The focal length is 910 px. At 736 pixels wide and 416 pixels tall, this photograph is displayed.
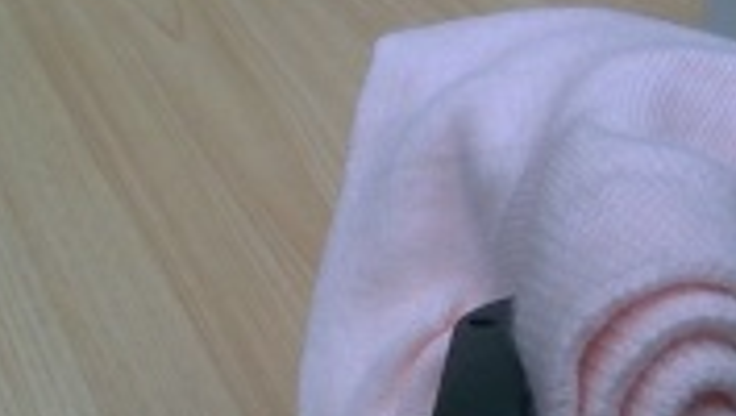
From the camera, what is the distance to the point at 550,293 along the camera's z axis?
8.2 centimetres

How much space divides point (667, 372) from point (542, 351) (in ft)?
0.04

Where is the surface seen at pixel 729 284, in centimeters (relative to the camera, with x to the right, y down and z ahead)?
(3.2, 0.7, 7.7)

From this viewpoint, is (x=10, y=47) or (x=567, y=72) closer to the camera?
(x=567, y=72)

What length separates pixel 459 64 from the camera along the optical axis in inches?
5.09

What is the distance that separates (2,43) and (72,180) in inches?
3.01

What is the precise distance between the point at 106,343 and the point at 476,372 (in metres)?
0.17

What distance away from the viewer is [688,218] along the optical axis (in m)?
0.08

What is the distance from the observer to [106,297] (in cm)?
24.8

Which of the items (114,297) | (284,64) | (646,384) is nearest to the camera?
(646,384)

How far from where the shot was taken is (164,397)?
8.79 inches

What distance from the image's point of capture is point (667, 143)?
3.52 inches

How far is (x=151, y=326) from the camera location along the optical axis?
23.9 cm

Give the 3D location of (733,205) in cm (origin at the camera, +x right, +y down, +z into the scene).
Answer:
(3.6, -0.1, 8.4)

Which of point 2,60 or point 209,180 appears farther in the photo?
point 2,60

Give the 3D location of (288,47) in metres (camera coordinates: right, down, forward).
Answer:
(-0.024, -0.052, 0.320)

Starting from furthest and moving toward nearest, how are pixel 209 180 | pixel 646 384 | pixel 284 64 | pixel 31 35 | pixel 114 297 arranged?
1. pixel 31 35
2. pixel 284 64
3. pixel 209 180
4. pixel 114 297
5. pixel 646 384

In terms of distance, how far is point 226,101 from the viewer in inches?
11.85

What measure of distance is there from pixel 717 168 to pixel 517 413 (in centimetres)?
3.4

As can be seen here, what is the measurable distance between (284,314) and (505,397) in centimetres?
16.3

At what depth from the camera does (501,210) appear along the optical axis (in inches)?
3.93

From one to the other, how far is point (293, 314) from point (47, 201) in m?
0.08

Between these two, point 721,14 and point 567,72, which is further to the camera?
point 721,14
